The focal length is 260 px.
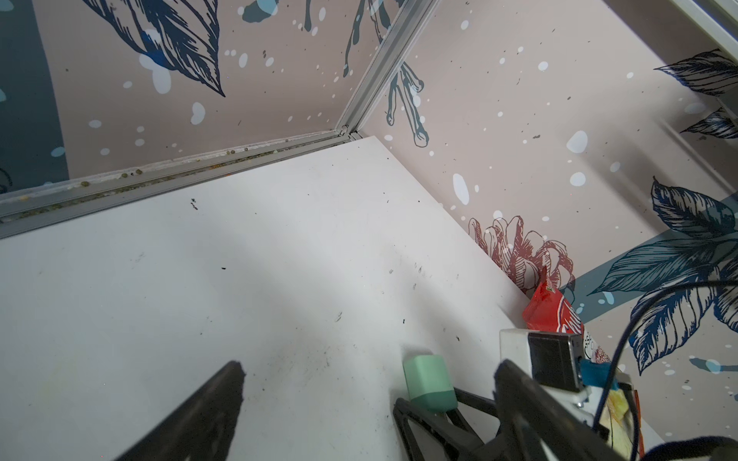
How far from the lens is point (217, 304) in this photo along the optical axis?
0.21 meters

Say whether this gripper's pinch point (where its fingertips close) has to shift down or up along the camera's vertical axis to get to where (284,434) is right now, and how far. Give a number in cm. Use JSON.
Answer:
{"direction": "down", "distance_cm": 8.7}

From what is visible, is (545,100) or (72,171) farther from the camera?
(545,100)

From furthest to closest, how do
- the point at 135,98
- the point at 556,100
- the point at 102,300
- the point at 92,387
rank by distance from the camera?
1. the point at 556,100
2. the point at 135,98
3. the point at 102,300
4. the point at 92,387

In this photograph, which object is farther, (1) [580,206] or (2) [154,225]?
(1) [580,206]

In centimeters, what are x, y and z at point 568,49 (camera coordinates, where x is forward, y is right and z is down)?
(40.8, 31.8, -25.9)

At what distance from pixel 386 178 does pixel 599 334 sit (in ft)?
1.76

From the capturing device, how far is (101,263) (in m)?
0.18

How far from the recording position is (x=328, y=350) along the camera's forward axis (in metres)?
0.24

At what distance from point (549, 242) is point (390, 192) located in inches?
13.25

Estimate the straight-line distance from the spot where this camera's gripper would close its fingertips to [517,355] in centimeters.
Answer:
14.2

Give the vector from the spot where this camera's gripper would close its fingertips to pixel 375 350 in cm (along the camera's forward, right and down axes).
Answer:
(16.9, 0.9, 6.8)

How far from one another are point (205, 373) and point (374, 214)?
277mm

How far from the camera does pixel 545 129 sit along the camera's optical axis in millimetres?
458

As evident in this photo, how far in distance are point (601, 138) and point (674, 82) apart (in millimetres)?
99

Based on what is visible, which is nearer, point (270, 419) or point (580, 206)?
point (270, 419)

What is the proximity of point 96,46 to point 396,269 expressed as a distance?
1.122ft

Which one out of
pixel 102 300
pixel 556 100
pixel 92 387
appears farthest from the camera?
pixel 556 100

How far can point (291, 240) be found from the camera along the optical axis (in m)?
0.28

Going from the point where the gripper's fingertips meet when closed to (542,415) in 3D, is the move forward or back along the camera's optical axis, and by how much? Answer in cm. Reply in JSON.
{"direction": "back", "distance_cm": 2.6}

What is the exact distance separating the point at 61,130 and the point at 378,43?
0.45m

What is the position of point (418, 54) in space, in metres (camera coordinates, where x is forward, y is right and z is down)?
(0.499, 0.098, -0.306)

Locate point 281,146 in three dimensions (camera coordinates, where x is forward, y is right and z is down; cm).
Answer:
(44.6, -14.7, -12.6)

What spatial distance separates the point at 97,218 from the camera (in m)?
0.19

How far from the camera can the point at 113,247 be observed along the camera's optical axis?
18.9cm

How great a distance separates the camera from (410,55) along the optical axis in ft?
1.66

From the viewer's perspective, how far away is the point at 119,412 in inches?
5.76
